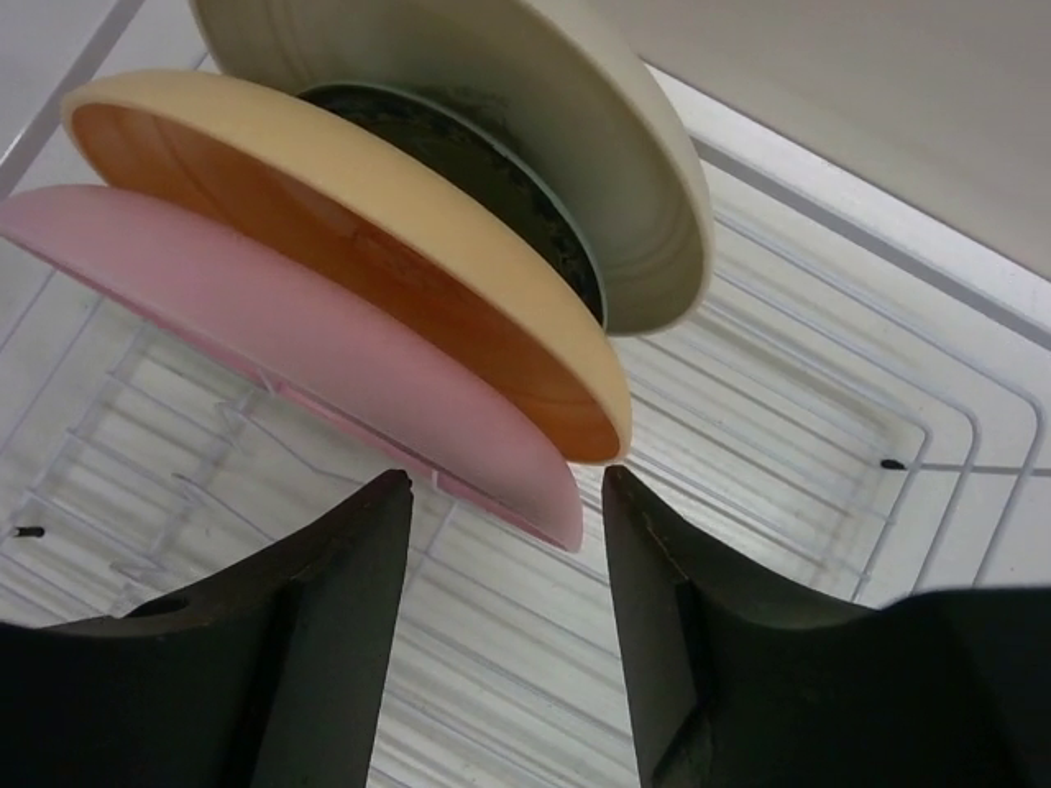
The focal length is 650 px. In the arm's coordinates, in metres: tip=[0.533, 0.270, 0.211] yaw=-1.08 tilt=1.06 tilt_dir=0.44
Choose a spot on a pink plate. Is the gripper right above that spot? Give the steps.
Pink plate: pixel (296, 312)
Spot straight below the gripper: (505, 483)
Error right in the image: about -0.043 m
Error up in the image: about 0.033 m
Image right, in the arm's axes = (cos(yaw), sin(yaw)) = (cos(-1.08), sin(-1.08)) = (0.471, -0.882)
Image up, in the arm's axes = (-sin(yaw), cos(yaw)) = (0.882, 0.471)
Move = error right * image right + error up * image up = -0.043 * (0.471, -0.882) + 0.033 * (0.882, 0.471) = (0.009, 0.053) m
New position = tip + move = (0.533, 0.270) + (0.009, 0.053) = (0.542, 0.323) m
Length of the move = sqrt(0.009^2 + 0.053^2) = 0.054 m
Lined up (within 0.02 m)? 0.054 >= 0.02, so no
